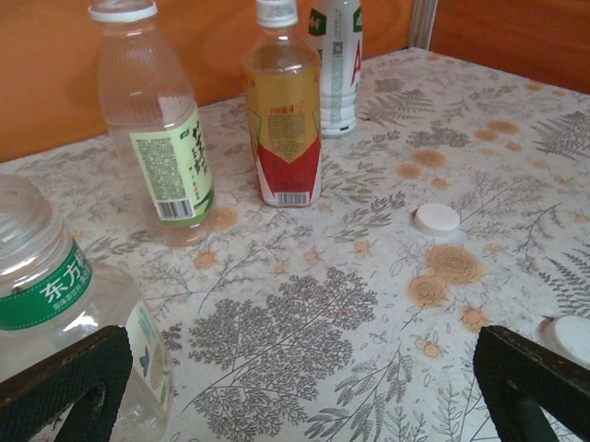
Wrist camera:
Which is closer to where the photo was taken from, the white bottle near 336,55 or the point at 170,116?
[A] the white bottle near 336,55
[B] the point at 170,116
B
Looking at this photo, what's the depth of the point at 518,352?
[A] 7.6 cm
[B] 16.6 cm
A
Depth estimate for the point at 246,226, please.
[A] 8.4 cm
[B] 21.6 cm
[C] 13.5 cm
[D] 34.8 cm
D
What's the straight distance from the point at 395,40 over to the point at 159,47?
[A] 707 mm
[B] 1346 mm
A
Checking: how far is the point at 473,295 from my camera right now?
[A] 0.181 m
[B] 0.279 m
B
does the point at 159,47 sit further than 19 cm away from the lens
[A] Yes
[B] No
A
